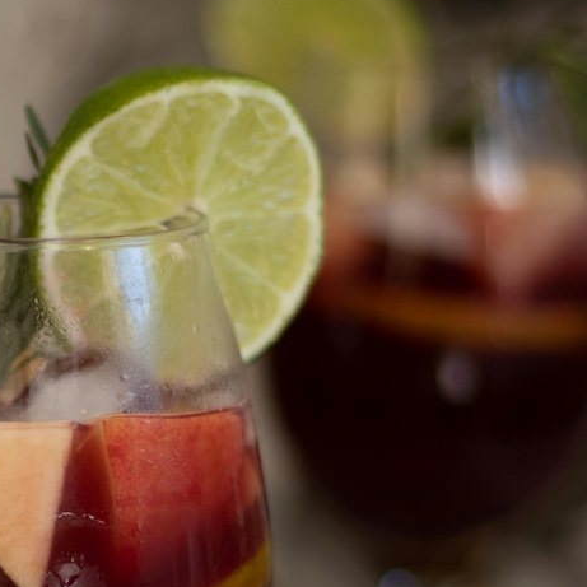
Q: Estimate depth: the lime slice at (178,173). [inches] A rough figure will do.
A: 22 inches.
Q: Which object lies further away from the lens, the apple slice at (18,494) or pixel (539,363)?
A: Pixel (539,363).
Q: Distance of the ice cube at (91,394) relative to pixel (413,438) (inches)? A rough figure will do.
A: 10 inches.
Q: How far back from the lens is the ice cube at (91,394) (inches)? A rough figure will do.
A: 21 inches.
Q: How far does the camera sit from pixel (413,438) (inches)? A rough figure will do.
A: 31 inches.
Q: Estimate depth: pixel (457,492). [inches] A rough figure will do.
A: 31 inches.
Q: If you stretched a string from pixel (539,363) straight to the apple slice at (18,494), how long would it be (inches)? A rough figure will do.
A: 11 inches.
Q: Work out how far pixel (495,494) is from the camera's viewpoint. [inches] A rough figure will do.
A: 31 inches.
